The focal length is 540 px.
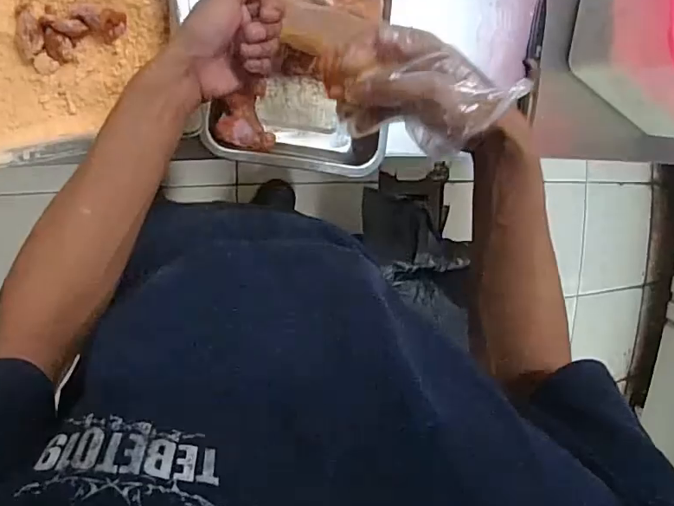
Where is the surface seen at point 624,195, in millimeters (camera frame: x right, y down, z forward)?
(1106, -205, 1819)

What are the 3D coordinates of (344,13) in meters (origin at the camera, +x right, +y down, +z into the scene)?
(0.014, -0.249, 0.522)

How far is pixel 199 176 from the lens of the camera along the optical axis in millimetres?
1314

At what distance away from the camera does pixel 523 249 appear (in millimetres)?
388

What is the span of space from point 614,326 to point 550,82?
4.986 ft

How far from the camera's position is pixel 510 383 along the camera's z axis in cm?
34.5

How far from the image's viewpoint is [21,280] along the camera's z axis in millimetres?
328

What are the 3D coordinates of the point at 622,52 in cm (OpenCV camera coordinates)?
(40.3, -26.4, 62.3)

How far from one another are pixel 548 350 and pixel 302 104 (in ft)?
1.26

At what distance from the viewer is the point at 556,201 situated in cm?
169.8

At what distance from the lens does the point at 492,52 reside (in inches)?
26.13

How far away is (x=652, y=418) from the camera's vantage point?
5.940ft

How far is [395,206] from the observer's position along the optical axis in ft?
3.97

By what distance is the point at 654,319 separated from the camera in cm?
181.4

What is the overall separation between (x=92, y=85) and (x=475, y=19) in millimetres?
491
